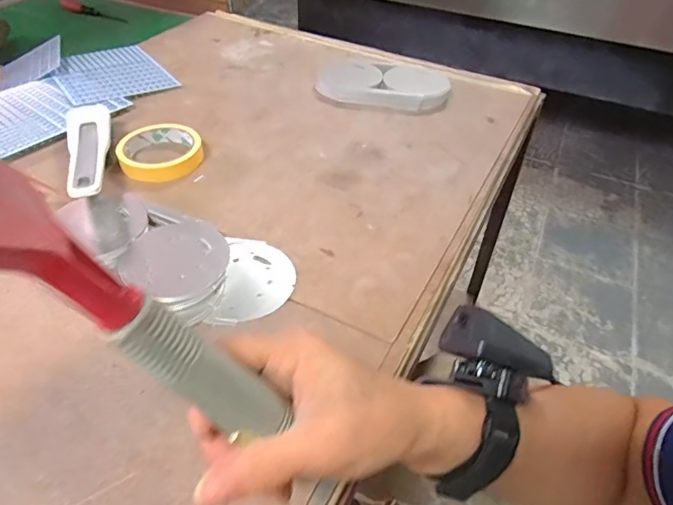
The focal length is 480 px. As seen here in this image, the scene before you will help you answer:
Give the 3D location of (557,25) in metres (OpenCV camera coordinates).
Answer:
(0.678, -0.696, 1.486)

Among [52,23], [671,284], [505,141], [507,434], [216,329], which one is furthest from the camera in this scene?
[671,284]

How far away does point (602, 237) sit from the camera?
1585mm

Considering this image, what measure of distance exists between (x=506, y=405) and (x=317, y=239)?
0.871ft

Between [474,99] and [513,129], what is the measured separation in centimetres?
8.4

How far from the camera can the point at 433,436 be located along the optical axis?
0.245 metres

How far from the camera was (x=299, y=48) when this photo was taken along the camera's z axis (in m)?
0.823

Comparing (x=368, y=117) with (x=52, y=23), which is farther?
(x=52, y=23)

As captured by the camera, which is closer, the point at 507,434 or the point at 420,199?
the point at 507,434

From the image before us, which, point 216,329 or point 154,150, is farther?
point 154,150

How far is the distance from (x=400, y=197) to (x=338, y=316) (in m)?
0.183

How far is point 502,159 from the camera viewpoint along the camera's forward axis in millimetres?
615

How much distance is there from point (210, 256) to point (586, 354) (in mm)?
1193

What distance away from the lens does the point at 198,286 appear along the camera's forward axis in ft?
1.398

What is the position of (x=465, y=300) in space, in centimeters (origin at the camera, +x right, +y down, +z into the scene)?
(29.7, 11.2, 112.0)

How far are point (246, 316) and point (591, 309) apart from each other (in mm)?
1273

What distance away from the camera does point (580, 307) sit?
1403 mm

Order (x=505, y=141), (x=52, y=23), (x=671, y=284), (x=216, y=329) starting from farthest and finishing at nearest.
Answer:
(x=671, y=284) > (x=52, y=23) > (x=505, y=141) > (x=216, y=329)

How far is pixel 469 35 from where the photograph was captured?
1.724 metres

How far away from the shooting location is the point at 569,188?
1785mm

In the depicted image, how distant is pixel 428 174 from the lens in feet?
1.894

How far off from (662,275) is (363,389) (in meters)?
1.576

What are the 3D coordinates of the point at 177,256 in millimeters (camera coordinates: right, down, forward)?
(-146, 4, 443)
